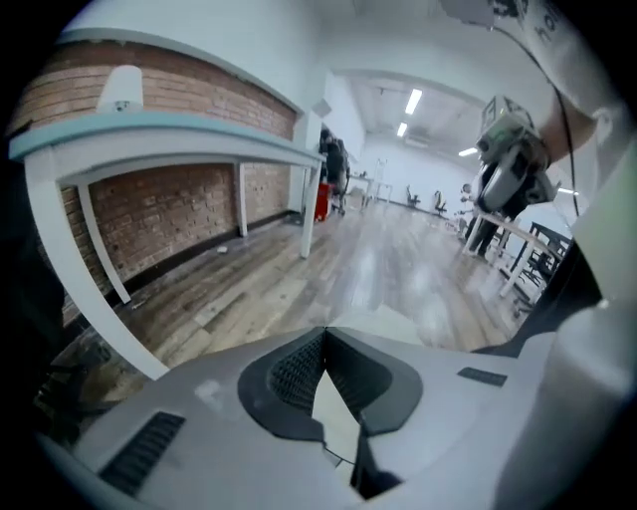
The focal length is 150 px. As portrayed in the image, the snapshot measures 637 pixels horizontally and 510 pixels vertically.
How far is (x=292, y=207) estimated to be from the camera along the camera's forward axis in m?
2.140

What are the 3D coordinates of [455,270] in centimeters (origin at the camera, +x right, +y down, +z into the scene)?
(157.6, 18.8, 143.1)

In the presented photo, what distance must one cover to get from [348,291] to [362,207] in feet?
10.011

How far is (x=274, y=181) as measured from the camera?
1.670 metres

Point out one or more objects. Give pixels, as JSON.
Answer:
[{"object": "cream lid", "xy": [397, 325]}]

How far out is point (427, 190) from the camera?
16.526 ft

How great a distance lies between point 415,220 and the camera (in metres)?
3.569

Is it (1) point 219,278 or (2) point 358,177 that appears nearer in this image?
(1) point 219,278

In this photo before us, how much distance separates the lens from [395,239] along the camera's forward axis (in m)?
1.976

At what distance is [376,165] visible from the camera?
209.03 inches

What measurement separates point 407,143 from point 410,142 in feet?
0.407

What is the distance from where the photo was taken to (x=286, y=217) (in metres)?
2.080

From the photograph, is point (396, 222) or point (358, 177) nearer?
point (396, 222)

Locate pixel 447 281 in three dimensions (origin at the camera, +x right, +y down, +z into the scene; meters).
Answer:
(1.223, 0.262, 1.207)

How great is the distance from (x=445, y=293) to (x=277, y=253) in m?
1.467

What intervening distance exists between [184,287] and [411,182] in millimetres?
6937

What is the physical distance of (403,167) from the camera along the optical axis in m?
4.991

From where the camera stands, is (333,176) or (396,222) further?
(396,222)
